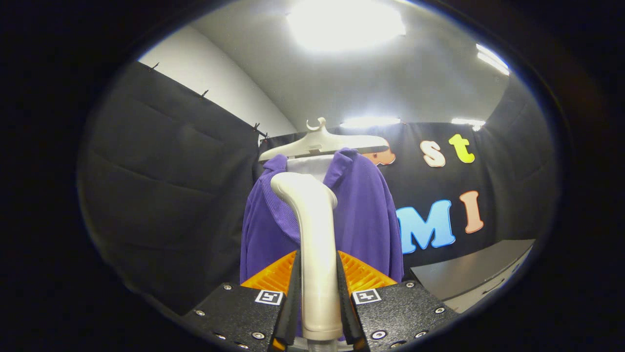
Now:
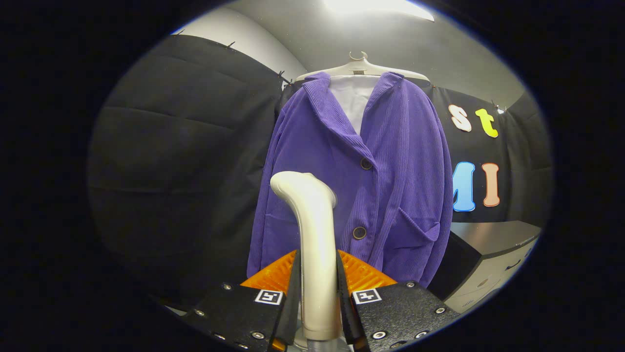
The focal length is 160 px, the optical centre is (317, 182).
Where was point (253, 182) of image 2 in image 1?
[237, 242]
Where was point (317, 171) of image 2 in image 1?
hidden
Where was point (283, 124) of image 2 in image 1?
[251, 214]
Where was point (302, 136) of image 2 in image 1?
[265, 230]
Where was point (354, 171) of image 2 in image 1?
hidden
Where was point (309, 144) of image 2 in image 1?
[271, 237]
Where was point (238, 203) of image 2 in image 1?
[226, 260]
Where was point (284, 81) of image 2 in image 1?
[260, 135]
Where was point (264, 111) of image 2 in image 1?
[243, 171]
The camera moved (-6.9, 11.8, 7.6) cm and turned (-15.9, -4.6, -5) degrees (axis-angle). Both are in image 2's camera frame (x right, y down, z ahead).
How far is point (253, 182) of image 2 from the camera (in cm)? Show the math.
In image 1: (237, 242)
Lens distortion: too large to triangulate
Estimated depth ≈ 78.8 cm
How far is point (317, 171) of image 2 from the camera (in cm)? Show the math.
In image 1: hidden, so can't triangulate
Estimated depth ≈ 27.7 cm
